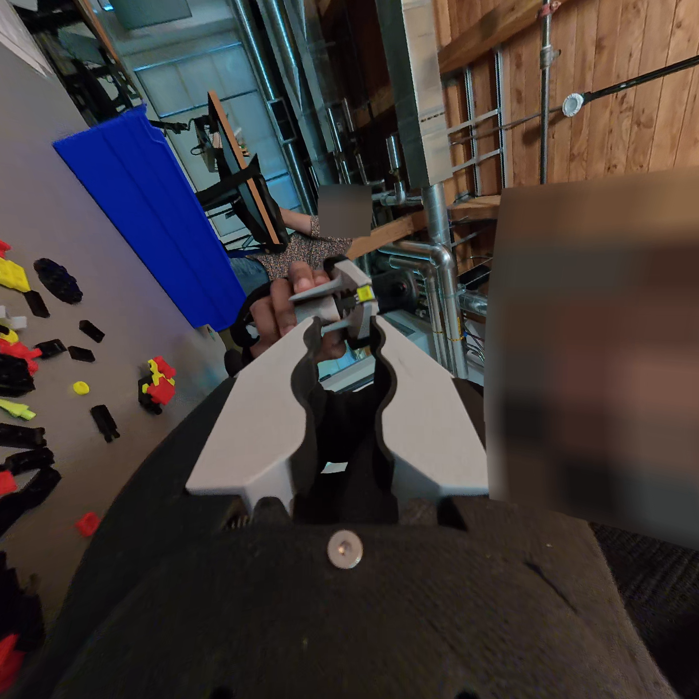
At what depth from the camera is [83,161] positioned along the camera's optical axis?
320 millimetres

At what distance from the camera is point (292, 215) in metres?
1.731

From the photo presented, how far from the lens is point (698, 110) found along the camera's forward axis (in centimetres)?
164.4

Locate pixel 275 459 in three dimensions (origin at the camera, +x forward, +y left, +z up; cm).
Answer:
(6.9, 1.7, -2.6)

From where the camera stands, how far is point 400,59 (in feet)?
7.385

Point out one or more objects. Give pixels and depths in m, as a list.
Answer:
- blue bin (151, 223): 0.377 m
- yellow brick (365, 293): 0.183 m

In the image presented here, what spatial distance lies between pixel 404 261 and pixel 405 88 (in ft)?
4.789

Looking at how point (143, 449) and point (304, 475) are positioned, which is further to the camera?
point (143, 449)

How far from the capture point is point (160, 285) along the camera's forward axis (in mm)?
429

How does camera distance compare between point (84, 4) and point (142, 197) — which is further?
point (84, 4)

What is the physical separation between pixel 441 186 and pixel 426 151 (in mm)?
336

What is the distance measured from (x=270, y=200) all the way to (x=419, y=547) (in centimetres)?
183.3

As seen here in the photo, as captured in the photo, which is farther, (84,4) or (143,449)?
(84,4)

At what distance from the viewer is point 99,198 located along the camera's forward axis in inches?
13.55

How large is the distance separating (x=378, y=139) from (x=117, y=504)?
4.732 m

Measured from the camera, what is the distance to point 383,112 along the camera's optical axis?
345.1 cm

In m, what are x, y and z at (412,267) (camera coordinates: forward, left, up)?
(3.152, -0.679, 0.882)

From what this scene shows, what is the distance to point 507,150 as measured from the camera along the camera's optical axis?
2674 mm
